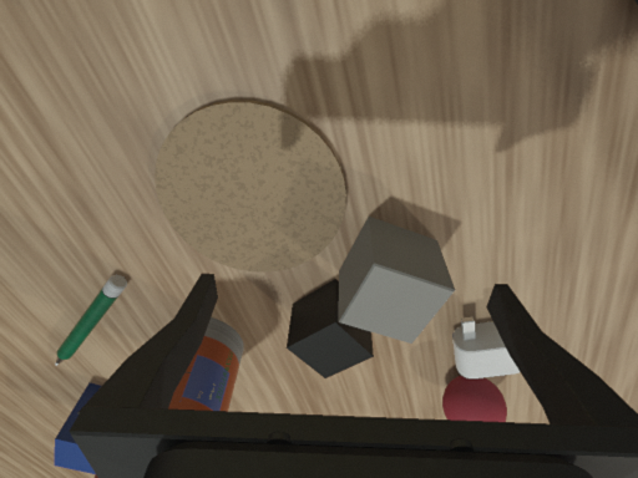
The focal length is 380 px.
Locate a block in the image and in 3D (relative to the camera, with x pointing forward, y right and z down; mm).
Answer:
(393, 281), at (167, 33, 19)

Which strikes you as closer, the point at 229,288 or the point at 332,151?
the point at 332,151

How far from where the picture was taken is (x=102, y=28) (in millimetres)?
150

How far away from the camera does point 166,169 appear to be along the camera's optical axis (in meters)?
0.180

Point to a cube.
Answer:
[325, 334]

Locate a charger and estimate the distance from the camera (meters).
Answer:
(480, 350), 0.220 meters

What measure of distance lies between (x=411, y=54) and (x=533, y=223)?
0.106 metres

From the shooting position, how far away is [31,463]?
37.7 cm

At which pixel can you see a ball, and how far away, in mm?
[474,400], 237 mm

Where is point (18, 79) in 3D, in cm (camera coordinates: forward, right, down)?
(16.3, -12.9, -6.9)

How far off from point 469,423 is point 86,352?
280mm

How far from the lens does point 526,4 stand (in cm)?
13.9

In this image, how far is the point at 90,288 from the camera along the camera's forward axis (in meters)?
0.233

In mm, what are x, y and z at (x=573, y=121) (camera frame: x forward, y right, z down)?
(163, 109, -50)

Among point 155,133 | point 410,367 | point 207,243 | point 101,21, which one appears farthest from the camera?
point 410,367

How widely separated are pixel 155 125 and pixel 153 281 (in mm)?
98

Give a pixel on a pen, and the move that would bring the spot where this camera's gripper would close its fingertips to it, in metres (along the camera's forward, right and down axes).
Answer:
[91, 318], offset (0.111, -0.150, 0.032)

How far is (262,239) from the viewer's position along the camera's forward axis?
20.1 cm

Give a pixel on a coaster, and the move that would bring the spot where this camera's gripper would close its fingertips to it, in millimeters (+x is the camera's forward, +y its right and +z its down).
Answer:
(251,186), offset (61, -44, -42)

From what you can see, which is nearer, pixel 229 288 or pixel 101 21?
pixel 101 21

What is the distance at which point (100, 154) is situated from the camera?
18.2 centimetres

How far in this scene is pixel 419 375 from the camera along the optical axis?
0.268 m

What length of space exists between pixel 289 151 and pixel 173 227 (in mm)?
76
